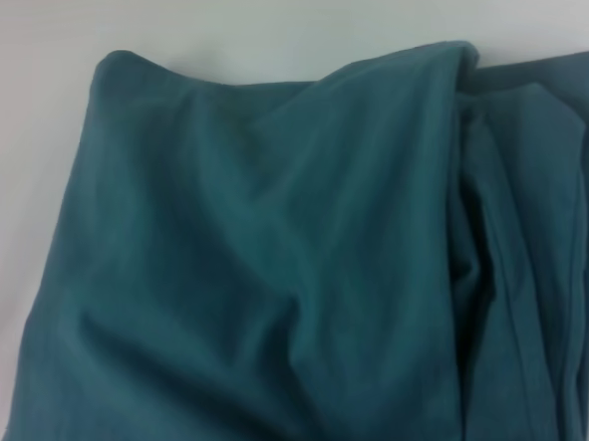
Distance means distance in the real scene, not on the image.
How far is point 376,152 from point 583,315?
94 millimetres

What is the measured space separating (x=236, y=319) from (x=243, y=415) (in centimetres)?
3.7

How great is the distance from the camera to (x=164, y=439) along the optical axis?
234mm

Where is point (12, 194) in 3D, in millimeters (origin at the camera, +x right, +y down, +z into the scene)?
(-189, -17, 408)

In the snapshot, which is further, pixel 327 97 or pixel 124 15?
pixel 124 15

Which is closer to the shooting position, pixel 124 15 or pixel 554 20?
pixel 554 20

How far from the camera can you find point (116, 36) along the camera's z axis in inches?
16.63

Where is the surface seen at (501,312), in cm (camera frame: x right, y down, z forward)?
(7.1, 3.2, 20.9)

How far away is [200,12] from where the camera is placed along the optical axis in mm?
390

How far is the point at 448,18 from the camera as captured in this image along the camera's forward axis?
300 millimetres

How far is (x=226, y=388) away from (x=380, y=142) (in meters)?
0.112

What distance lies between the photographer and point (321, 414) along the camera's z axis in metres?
0.218

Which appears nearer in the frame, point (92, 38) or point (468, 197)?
point (468, 197)

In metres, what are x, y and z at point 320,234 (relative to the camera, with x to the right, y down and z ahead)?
(0.010, 0.005, 0.233)

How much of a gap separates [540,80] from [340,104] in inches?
3.42

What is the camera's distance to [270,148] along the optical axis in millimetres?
278

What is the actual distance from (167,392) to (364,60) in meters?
0.176

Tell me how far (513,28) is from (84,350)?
24.0 cm

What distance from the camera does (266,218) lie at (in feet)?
0.818

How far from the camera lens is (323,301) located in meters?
0.224

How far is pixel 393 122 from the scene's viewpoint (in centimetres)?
24.0

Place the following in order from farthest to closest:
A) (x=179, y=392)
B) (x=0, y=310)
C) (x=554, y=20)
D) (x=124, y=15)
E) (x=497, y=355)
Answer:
1. (x=124, y=15)
2. (x=0, y=310)
3. (x=554, y=20)
4. (x=179, y=392)
5. (x=497, y=355)

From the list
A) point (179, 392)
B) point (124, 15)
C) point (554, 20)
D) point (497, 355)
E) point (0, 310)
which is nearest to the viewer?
point (497, 355)
